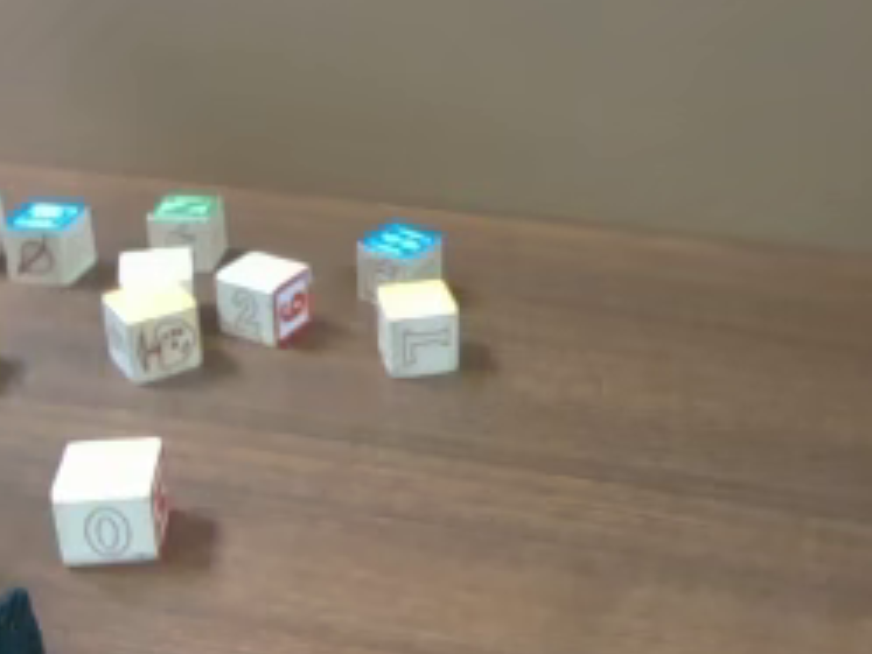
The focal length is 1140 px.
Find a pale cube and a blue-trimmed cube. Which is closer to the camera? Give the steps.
Pale cube: pixel (106, 491), depth: about 35.9 cm
Blue-trimmed cube: pixel (404, 250), depth: about 53.0 cm
Comparison: 35.9 < 53.0
Closer to the camera: pale cube
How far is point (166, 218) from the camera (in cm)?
55.2
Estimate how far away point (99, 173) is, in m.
0.674
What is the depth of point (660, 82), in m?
0.609
